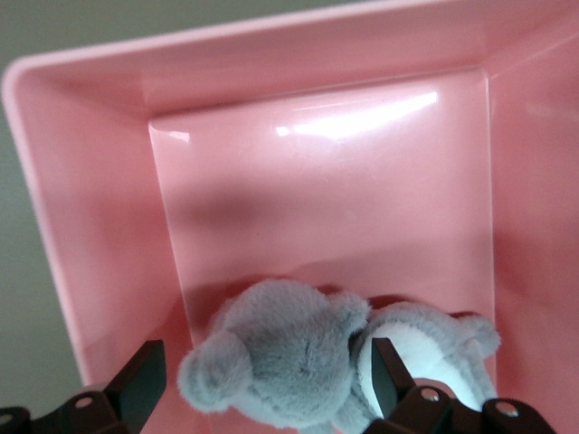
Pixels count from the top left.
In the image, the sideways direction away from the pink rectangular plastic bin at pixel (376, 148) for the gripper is left.
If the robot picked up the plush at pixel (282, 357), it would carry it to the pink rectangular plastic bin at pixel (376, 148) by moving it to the right in the frame.
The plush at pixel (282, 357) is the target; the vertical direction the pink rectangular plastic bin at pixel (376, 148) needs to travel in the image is down.
